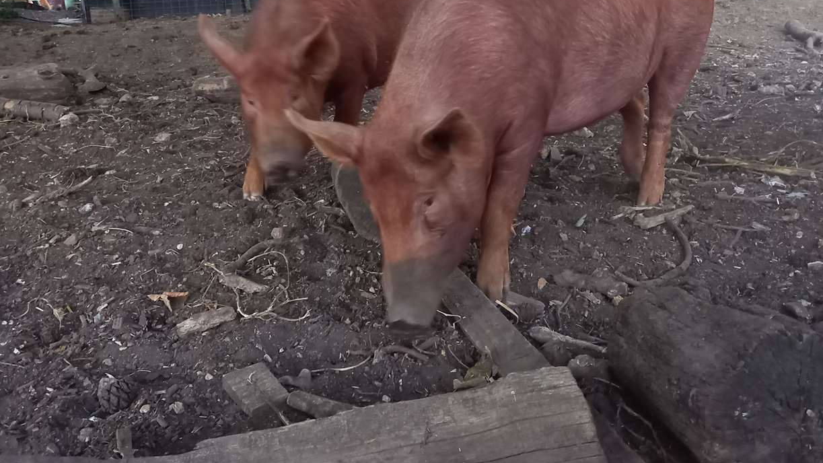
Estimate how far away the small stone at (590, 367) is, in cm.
260.7
